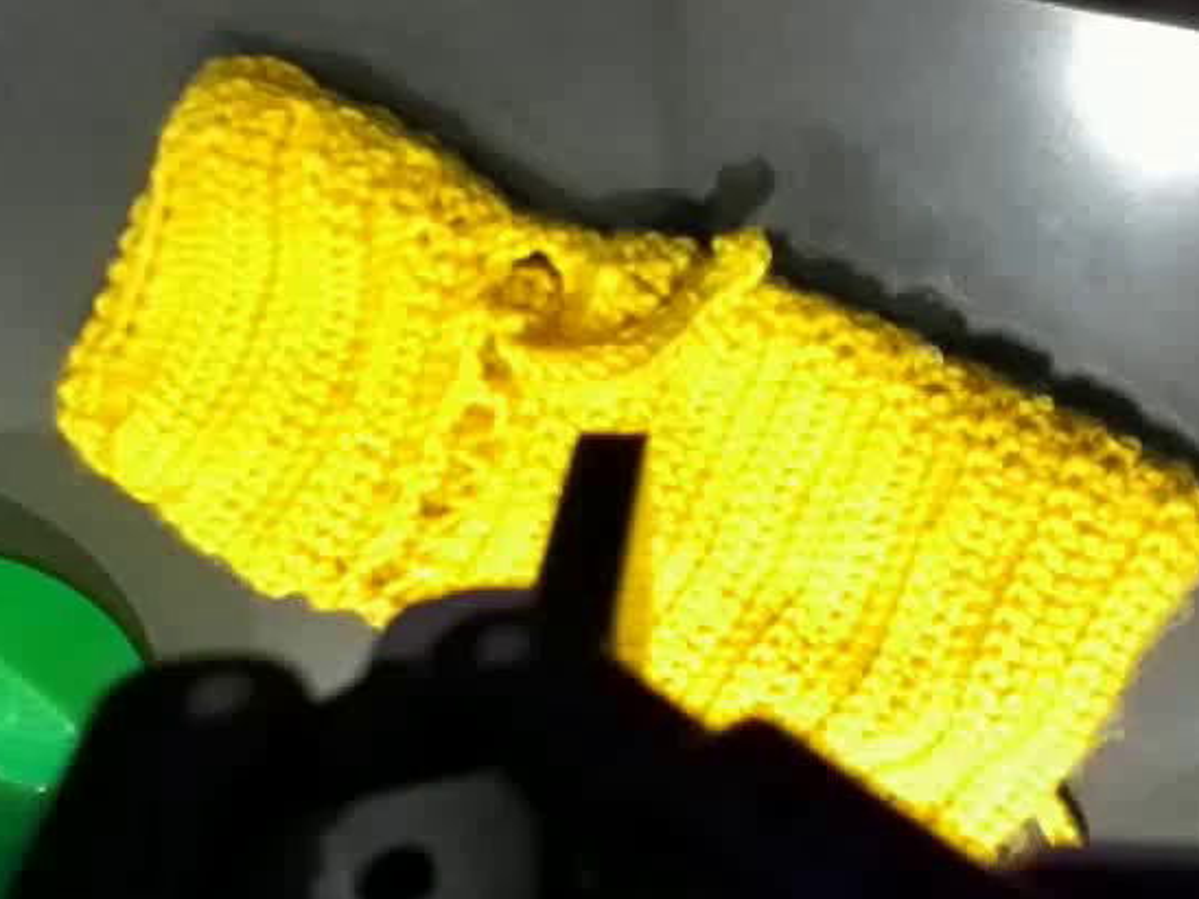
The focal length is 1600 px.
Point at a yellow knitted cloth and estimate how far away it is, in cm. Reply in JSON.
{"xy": [924, 554], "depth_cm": 39.3}
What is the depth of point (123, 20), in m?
0.39
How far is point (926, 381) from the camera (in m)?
0.37
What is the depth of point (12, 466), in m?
0.46
